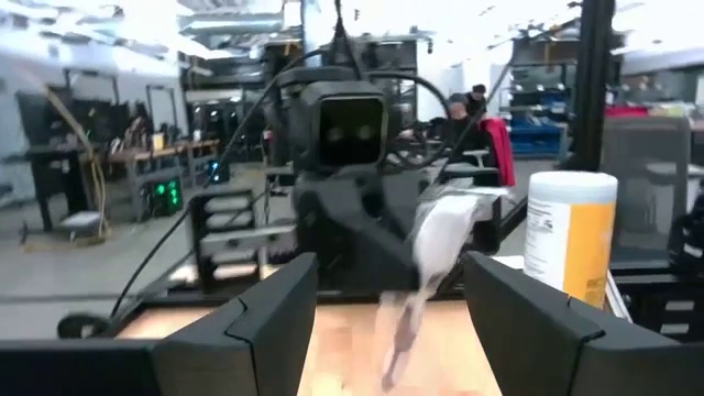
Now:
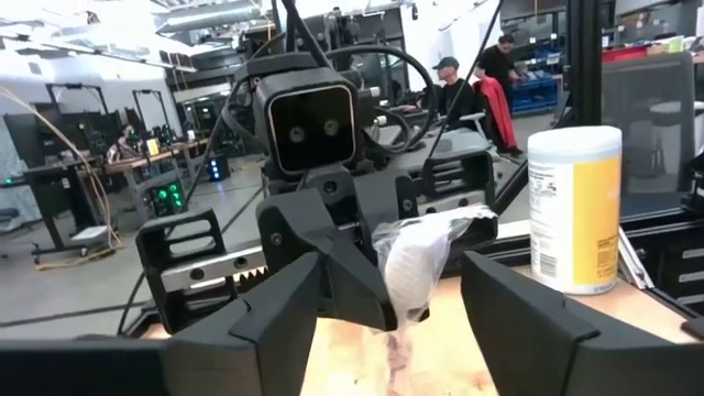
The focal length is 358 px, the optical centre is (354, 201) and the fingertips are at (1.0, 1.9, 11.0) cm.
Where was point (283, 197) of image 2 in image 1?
[320, 184]
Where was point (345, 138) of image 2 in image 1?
[374, 144]
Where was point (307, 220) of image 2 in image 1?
[342, 204]
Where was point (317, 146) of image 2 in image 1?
[349, 147]
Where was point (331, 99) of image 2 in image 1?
[368, 108]
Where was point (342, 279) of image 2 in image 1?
[370, 252]
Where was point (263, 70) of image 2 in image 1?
[307, 78]
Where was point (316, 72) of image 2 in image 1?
[358, 83]
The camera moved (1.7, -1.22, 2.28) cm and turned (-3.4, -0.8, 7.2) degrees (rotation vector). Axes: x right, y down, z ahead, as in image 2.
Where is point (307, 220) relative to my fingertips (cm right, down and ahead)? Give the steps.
Match in image 1: (342, 204)
Lens distortion: small
With the camera's turn undone = (342, 204) rotated by (3.4, 0.8, -7.2) degrees = (346, 184)
Shift in x = 346 - 307 = 39 px
Pixels from centre = 346 - 354 = -8 px
Depth = (focal length * move right - pixels from centre * move ahead) / shift = (358 * 1.7 - (-8) * 2.28) / 39 = (608.6 - (-18.24)) / 39 = 626.84 / 39 = 16.1 cm
Right of the camera = (x - centre x) * depth / focal length = (307 - 354) * 16.1 / 358 = -2.1 cm
Down from the camera = (y - centre y) * depth / focal length = (220 - 201) * 16.1 / 358 = 0.9 cm
Offset = (right, down, depth) - fingertips = (-2.1, 0.9, 16.1) - (1.0, 1.9, 11.0) = (-3.1, -1.0, 5.1) cm
Is that point where the fingertips would close? no
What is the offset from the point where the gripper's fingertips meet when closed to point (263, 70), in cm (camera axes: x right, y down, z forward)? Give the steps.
Match in image 1: (307, 78)
Lens distortion: small
With the camera's turn undone = (307, 78) rotated by (3.4, 0.8, -7.2) degrees = (294, 61)
Shift in x = 294 - 263 = 31 px
Pixels from centre = 294 - 354 = -60 px
Depth = (focal length * move right - pixels from centre * move ahead) / shift = (358 * 1.7 - (-60) * 2.28) / 31 = (608.6 - (-136.8)) / 31 = 745.4 / 31 = 24.0 cm
Right of the camera = (x - centre x) * depth / focal length = (263 - 354) * 24.0 / 358 = -6.1 cm
Down from the camera = (y - centre y) * depth / focal length = (70 - 201) * 24.0 / 358 = -8.8 cm
Offset = (right, down, depth) - fingertips = (-6.1, -8.8, 24.0) - (1.0, 1.9, 11.0) = (-7.1, -10.7, 13.0) cm
Is that point where the fingertips would close? no
